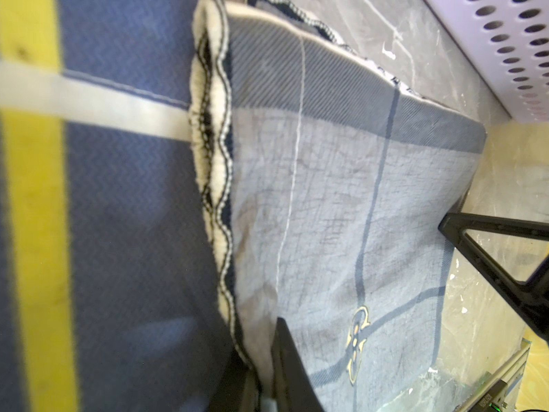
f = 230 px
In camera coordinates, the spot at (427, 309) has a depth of 0.20 m.
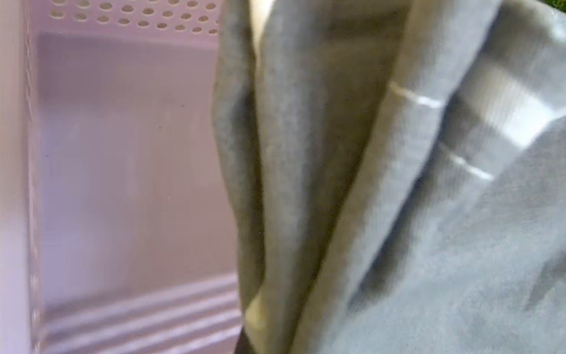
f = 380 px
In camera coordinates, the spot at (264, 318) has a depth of 0.08 m.
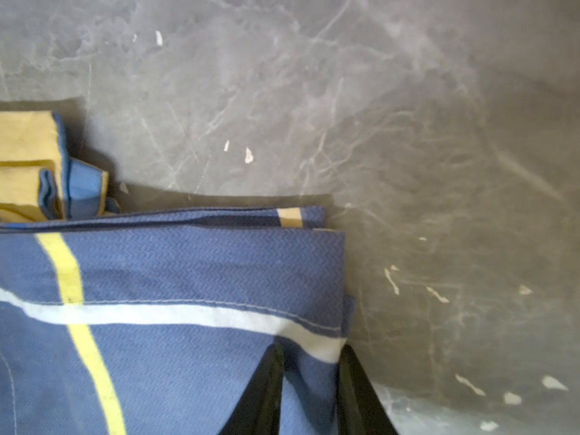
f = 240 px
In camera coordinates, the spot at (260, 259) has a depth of 0.09 m.
